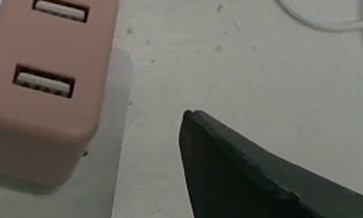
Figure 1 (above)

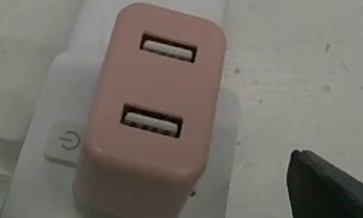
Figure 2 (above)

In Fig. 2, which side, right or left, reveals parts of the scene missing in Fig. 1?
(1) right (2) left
2
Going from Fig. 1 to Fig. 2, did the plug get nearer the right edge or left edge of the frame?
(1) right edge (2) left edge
1
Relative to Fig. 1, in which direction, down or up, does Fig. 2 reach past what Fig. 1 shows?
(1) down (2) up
2
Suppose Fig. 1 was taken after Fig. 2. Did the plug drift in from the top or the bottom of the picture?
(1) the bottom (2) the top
1
